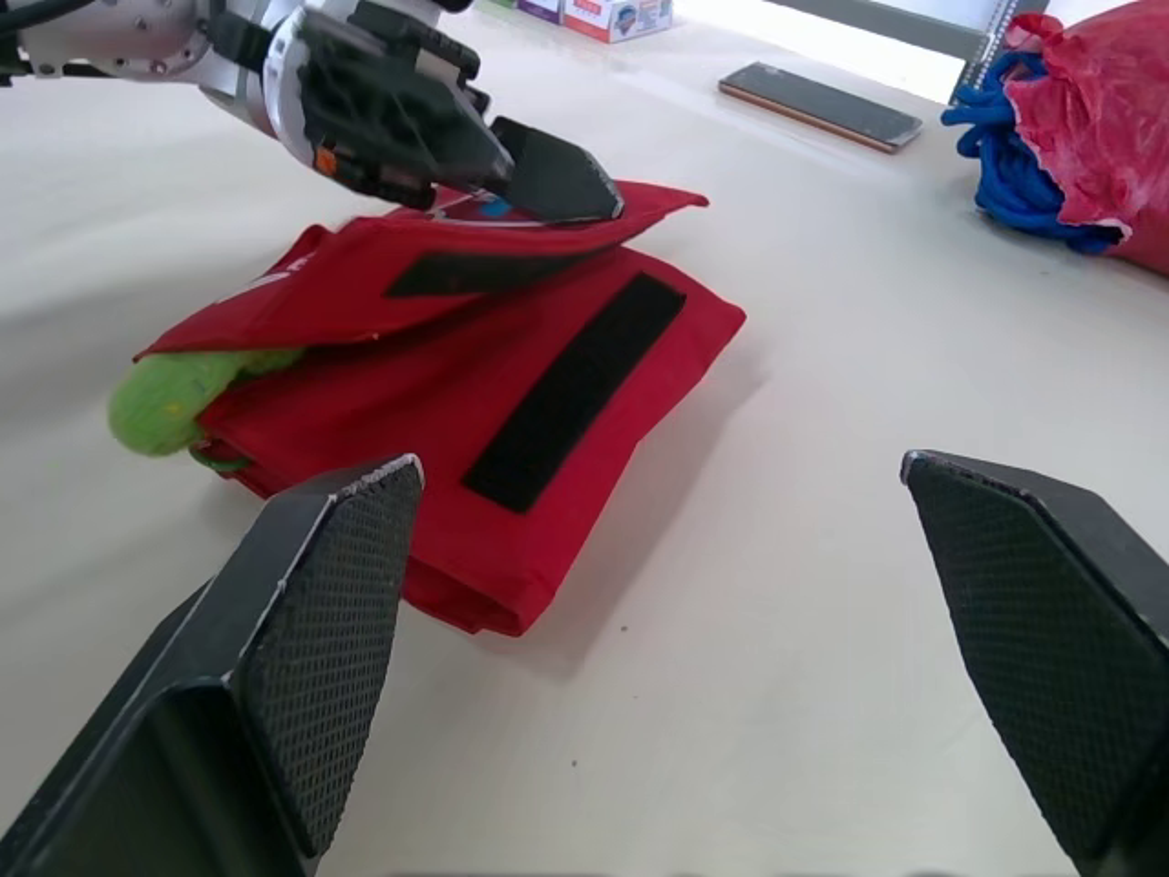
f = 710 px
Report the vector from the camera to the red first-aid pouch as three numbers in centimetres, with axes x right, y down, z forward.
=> (-2.5, -2.7, 24.7)
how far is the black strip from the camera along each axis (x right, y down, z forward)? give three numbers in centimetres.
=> (-2.1, 0.4, 22.4)
